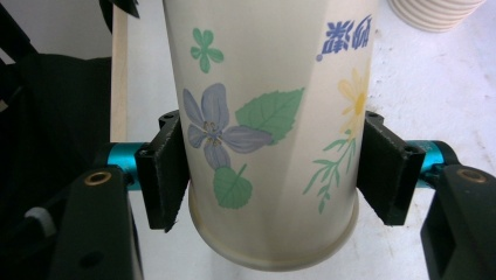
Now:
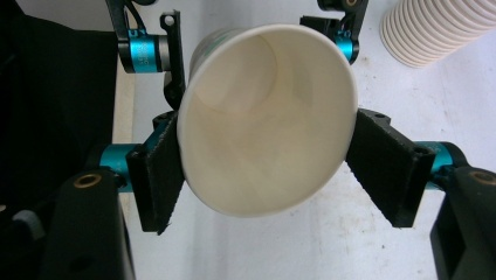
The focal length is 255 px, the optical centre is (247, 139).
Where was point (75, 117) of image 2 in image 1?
[82, 141]
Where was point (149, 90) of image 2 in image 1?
[141, 95]
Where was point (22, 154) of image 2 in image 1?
[32, 184]
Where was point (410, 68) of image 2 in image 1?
[431, 33]
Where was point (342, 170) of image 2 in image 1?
hidden
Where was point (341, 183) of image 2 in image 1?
hidden
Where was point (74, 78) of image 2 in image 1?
[79, 103]
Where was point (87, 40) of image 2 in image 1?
[90, 66]
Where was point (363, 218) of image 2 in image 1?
hidden
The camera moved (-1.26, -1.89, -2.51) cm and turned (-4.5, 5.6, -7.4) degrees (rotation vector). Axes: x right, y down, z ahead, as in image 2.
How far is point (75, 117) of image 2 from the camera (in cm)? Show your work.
In image 1: (82, 141)
Lens distortion: small
Without the rotation = (82, 141) rotated by (4.5, -5.6, 7.4) degrees = (46, 96)
Parallax in x = 46 - 75 = -29 px
Pixels from centre = 46 - 247 = -201 px
Depth = (focal length * move right - pixels from centre * move ahead) / parallax = (255 * (-1.26) - (-201) * (-2.51)) / (-29) = (-321.3 - 504.51) / (-29) = -825.81 / (-29) = 28.5 cm
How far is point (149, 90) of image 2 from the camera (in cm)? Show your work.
In image 1: (141, 95)
Lens distortion: small
Without the rotation = (141, 95) rotated by (4.5, -5.6, 7.4) degrees = (117, 56)
Parallax in y = 56 - 90 = -34 px
Pixels from centre = 56 - 139 = -83 px
Depth = (focal length * move down - pixels from centre * move ahead) / parallax = (255 * (-1.89) - (-83) * (-2.51)) / (-34) = (-481.95 - 208.33) / (-34) = -690.28 / (-34) = 20.3 cm
